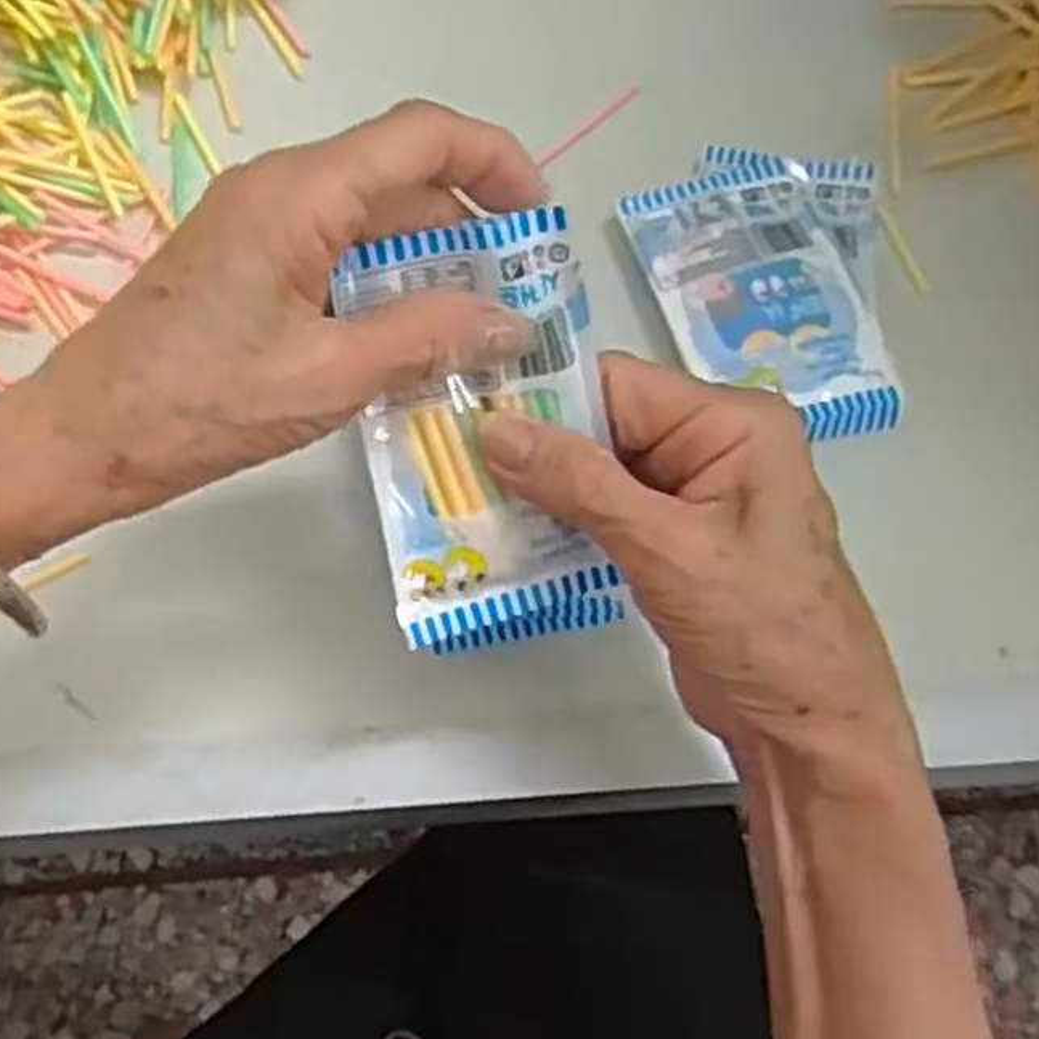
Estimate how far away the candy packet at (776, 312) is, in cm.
41.7
